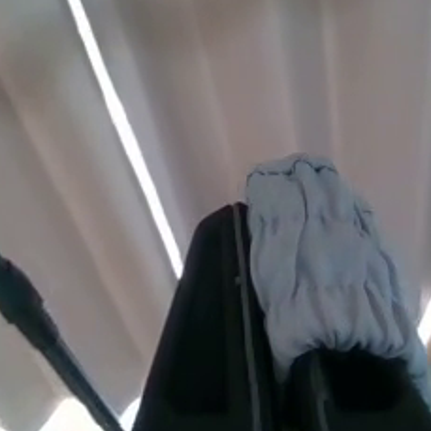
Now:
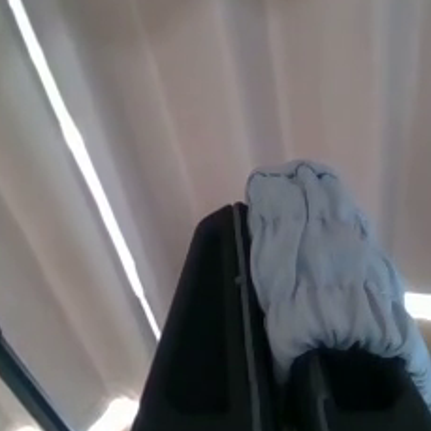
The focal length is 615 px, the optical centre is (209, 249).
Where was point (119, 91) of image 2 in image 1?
[174, 94]
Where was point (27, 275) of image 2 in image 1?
[79, 264]
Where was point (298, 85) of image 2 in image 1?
[350, 90]
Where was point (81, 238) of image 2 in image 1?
[132, 231]
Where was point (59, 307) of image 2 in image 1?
[108, 295]
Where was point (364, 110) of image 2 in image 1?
[416, 115]
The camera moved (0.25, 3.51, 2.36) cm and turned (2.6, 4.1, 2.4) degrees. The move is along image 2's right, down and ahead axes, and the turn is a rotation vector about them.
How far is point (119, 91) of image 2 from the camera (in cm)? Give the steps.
Same point in image 1: (174, 94)
Lens distortion: small
With the camera's turn undone = (174, 94) rotated by (-2.6, -4.1, -2.4) degrees = (124, 125)
Disparity in y = 125 - 91 = 34 px
Pixels from centre = 125 - 249 = -124 px
Depth = (focal length * move down - pixels from centre * move ahead) / disparity = (615 * 3.51 - (-124) * 2.36) / 34 = (2158.65 - (-292.64)) / 34 = 2451.29 / 34 = 72.1 cm
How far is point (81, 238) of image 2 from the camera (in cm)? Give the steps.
Same point in image 1: (132, 231)
Lens distortion: small
With the camera's turn undone = (132, 231) rotated by (-2.6, -4.1, -2.4) degrees = (87, 263)
Disparity in y = 263 - 238 = 25 px
Pixels from centre = 263 - 249 = 14 px
Depth = (focal length * move down - pixels from centre * move ahead) / disparity = (615 * 3.51 - 14 * 2.36) / 25 = (2158.65 - 33.04) / 25 = 2125.61 / 25 = 85.0 cm
